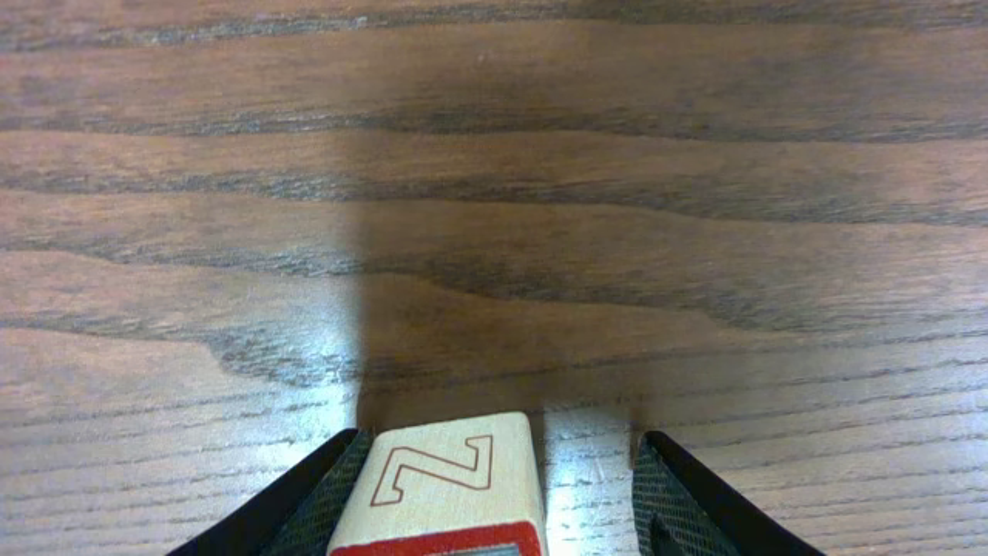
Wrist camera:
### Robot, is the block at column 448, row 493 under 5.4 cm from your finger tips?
yes

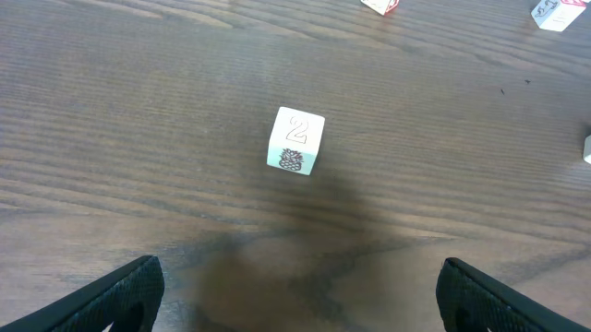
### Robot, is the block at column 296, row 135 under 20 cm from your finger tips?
yes

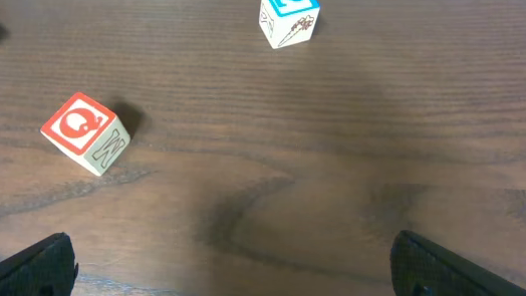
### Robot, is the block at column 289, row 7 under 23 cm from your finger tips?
yes

